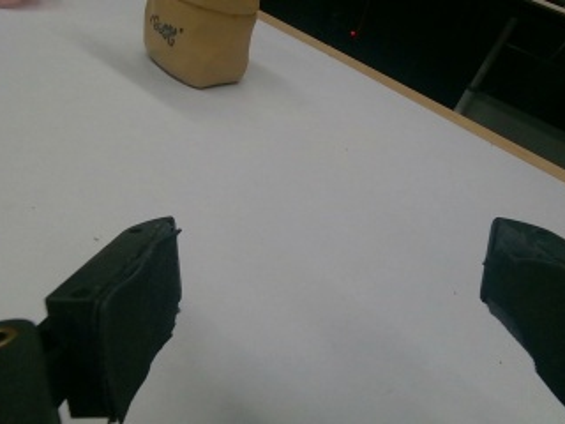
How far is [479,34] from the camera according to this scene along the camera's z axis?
1390 millimetres

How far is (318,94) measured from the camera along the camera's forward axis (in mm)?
350

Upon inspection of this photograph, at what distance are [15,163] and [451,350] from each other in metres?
0.225

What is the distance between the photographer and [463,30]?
1418 mm

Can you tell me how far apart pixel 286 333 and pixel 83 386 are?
0.102 m

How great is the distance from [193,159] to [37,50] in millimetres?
156

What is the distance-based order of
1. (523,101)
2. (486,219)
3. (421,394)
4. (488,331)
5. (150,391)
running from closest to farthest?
1. (150,391)
2. (421,394)
3. (488,331)
4. (486,219)
5. (523,101)

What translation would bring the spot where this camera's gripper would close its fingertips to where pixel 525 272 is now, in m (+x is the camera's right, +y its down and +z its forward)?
(0.039, 0.007, -0.032)

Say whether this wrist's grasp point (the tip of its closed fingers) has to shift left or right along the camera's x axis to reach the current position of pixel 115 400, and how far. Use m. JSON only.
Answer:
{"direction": "left", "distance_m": 0.042}

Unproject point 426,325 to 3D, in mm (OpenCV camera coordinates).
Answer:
(68, 54, 178)

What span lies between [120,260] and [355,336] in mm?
119

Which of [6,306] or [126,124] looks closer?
[6,306]

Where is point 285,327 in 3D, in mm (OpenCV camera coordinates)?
(1, 48, 160)

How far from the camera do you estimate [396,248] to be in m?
0.215

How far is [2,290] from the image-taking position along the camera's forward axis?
0.468ft

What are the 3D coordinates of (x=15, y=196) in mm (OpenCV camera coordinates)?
(-120, -7, 176)

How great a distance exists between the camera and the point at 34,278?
0.149m

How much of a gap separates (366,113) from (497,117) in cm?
144.4

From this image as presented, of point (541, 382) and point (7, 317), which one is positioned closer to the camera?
point (7, 317)

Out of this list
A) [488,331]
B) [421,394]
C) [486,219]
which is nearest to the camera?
[421,394]

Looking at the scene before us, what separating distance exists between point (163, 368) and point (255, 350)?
0.111 feet

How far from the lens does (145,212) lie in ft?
0.619

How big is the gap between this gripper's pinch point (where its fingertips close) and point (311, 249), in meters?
0.087

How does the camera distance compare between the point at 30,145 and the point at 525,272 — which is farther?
the point at 30,145

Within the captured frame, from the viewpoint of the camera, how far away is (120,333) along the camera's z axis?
0.067 meters

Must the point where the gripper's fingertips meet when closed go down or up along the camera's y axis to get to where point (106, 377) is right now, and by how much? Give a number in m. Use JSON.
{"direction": "down", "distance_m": 0.021}

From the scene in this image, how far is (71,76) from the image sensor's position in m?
0.264
